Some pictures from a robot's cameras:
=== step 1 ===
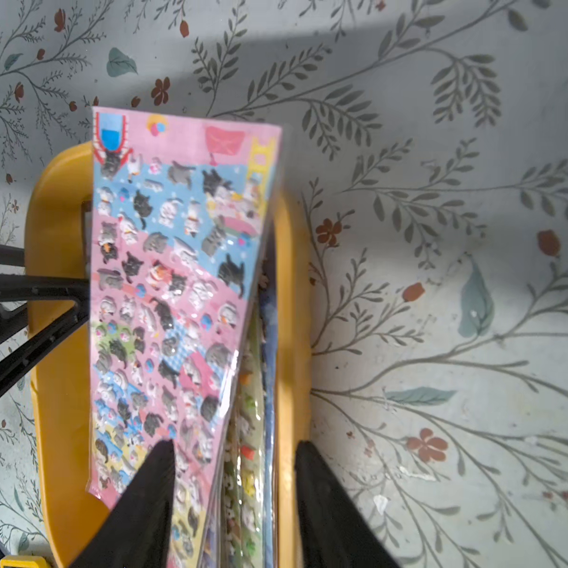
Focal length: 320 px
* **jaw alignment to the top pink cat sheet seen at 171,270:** Left: 3cm; up: 3cm.
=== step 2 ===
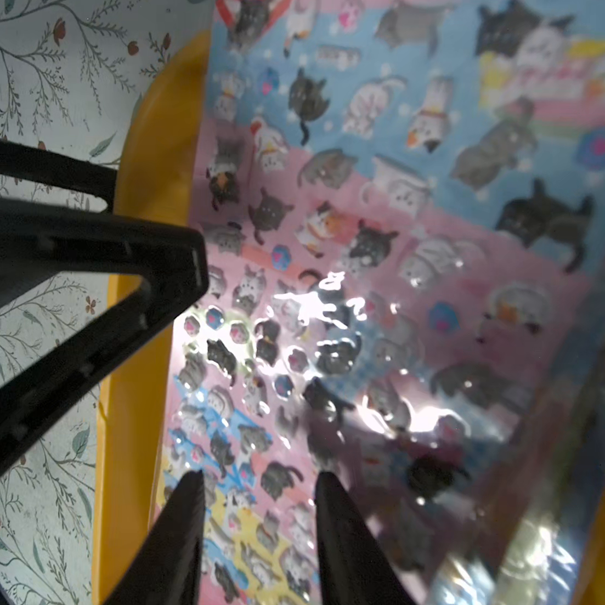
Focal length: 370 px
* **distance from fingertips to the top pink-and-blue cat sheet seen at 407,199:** 8cm.
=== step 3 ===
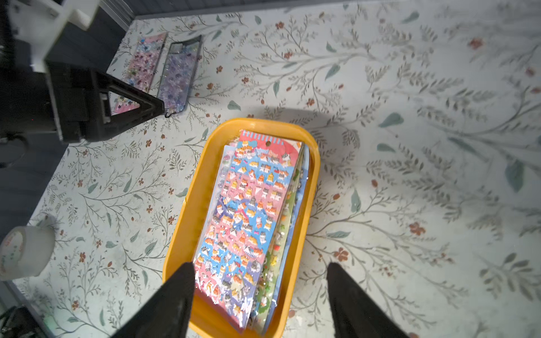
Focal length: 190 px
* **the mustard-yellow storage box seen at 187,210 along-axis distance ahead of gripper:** 14cm.
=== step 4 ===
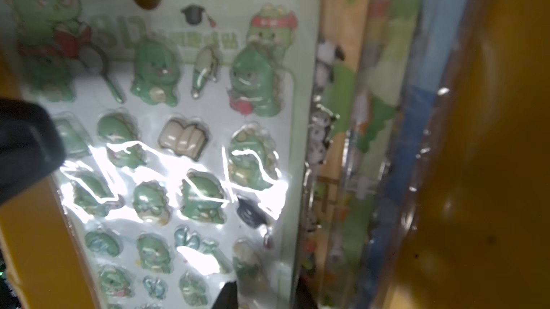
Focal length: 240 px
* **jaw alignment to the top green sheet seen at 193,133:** Left: 2cm; up: 6cm.
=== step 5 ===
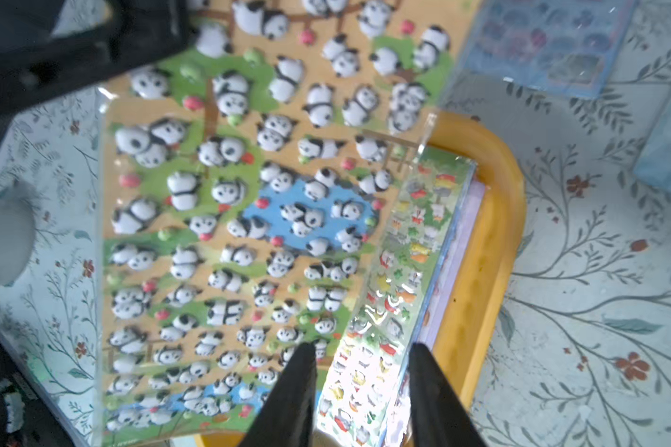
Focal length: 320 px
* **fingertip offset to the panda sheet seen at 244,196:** Left: 4cm; up: 4cm; forward: 3cm.
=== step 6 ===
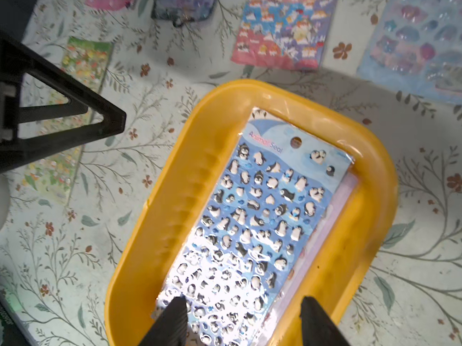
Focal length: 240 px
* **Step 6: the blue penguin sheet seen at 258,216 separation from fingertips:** 12cm.
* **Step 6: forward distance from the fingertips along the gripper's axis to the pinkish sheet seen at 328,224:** 9cm.
